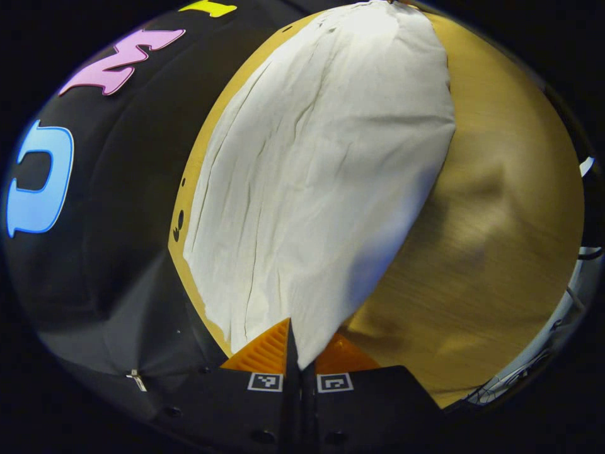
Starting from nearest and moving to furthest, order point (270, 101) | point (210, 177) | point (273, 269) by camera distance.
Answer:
point (273, 269) < point (270, 101) < point (210, 177)

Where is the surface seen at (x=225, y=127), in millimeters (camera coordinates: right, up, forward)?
(-143, 210, 314)

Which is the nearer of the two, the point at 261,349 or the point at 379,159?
the point at 261,349

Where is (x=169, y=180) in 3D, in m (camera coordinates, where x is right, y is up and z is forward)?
(-0.415, 0.166, 0.518)

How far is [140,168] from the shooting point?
0.40 meters

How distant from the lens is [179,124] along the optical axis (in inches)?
17.69

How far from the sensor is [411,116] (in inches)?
4.15

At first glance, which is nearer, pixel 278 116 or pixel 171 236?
pixel 278 116

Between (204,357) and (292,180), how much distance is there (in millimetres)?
671

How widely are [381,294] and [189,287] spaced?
404 mm

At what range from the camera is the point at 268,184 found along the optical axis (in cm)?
20.7

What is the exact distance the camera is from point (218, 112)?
0.45m

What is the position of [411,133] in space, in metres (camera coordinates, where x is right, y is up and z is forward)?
(0.073, 0.071, 0.108)

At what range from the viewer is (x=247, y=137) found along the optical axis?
0.829 feet

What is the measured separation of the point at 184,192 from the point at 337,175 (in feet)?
1.71

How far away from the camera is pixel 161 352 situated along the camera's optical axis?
15.57 inches

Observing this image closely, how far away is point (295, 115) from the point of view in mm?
191

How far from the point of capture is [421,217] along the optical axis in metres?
0.11

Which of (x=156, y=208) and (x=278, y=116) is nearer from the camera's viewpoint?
(x=278, y=116)

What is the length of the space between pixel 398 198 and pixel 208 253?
0.29m

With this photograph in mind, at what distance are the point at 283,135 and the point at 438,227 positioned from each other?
0.602 feet

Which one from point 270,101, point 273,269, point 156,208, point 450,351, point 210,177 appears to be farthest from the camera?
point 156,208

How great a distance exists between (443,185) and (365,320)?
0.11 m
